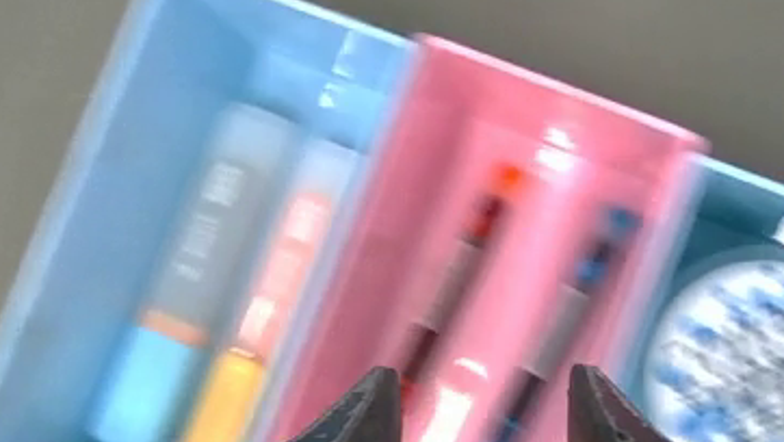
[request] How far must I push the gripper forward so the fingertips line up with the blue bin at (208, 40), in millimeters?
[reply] ~137 millimeters.
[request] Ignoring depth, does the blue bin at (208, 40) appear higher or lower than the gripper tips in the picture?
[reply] Higher.
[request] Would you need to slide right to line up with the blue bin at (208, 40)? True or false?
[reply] False.
